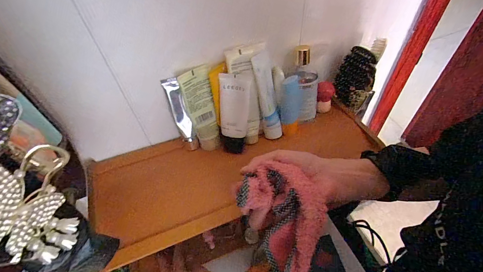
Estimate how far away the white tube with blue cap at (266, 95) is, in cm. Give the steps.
Endpoints: (259, 52), (273, 139)
True size ≈ 15.1 cm
Size in the image = √((273 - 259)² + (139 - 52)²) = 88 px
Focal length ≈ 250 px
Depth = focal length · true size / size in the image = 250 · 15.1 / 88 = 42.9 cm
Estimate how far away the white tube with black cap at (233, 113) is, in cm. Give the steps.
Endpoints: (235, 74), (235, 153)
True size ≈ 13.4 cm
Size in the image = 153 - 74 = 79 px
Depth = focal length · true size / size in the image = 250 · 13.4 / 79 = 42.4 cm
